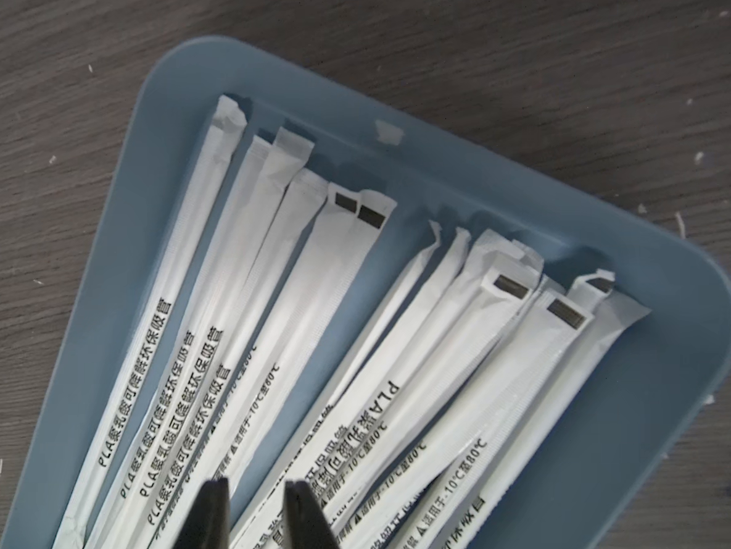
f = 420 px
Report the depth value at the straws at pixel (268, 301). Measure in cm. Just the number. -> 16.4
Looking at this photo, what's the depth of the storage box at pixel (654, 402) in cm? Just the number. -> 15.4
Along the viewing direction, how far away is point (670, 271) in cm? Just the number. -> 14.4
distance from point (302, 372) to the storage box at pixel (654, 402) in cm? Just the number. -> 11.4
